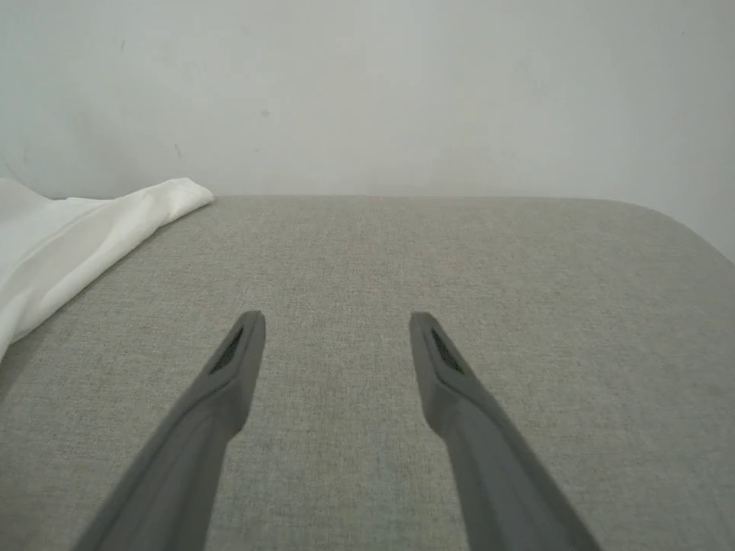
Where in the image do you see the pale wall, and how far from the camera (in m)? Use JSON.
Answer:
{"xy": [387, 92], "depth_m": 0.461}

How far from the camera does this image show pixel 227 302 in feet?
0.765

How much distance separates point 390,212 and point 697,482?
0.271 meters

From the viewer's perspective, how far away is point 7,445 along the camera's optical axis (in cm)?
15.3

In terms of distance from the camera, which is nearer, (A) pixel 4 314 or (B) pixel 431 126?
(A) pixel 4 314

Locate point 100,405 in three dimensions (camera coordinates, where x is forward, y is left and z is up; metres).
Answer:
(0.171, 0.131, -0.063)

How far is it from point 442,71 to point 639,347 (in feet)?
1.180

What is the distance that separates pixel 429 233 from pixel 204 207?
21.1 centimetres

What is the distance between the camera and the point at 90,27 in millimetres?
415

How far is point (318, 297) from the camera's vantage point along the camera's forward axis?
0.241 m

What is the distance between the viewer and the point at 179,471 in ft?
0.198

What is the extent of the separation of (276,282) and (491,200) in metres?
0.247

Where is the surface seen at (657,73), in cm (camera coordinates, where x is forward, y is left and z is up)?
(45.2, -32.8, 22.9)

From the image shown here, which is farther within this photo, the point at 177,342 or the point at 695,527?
the point at 177,342

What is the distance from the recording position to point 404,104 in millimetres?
469

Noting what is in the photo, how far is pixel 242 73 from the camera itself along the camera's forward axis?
44.7 centimetres

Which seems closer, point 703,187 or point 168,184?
point 168,184

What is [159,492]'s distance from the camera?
0.182 feet
